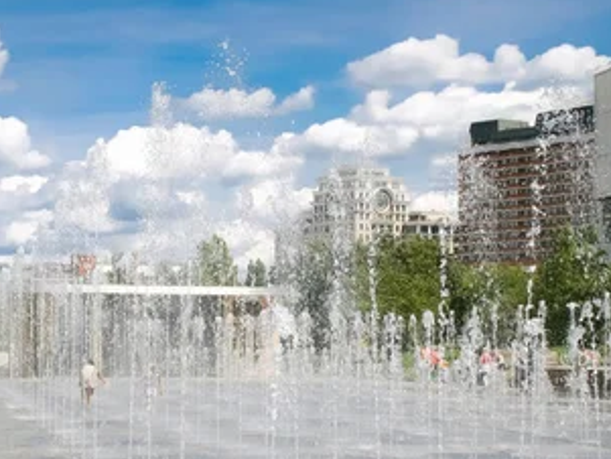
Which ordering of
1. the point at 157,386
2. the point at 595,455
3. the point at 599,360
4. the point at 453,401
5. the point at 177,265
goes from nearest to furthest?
the point at 595,455, the point at 453,401, the point at 157,386, the point at 599,360, the point at 177,265

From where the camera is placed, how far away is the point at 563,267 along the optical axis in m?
61.0

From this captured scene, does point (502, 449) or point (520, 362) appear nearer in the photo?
point (502, 449)

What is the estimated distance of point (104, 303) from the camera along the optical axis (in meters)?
75.4

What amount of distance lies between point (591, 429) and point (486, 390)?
14.8 m

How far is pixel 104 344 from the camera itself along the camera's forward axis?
242 ft

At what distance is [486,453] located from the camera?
22108 mm

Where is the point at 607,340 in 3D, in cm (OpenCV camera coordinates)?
(1145, 420, 5280)

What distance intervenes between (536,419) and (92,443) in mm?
11906

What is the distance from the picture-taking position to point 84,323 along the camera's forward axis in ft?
219

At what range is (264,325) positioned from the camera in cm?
7823

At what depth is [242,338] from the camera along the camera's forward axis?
77027mm

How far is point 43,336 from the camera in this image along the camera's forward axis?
207ft

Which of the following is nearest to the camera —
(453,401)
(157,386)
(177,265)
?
(453,401)

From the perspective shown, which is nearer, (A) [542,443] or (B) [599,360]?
(A) [542,443]

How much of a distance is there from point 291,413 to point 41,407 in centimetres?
723

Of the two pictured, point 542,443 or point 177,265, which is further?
point 177,265

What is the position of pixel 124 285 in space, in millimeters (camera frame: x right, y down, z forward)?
(-8766, 2705, 66837)

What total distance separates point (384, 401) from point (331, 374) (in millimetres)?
25915

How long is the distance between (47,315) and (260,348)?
47.6 ft

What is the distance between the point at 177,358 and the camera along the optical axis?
7776 cm

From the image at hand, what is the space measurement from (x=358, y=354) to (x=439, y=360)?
17.6 m

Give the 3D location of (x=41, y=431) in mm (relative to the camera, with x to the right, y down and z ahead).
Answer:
(-5148, 3938, 26682)
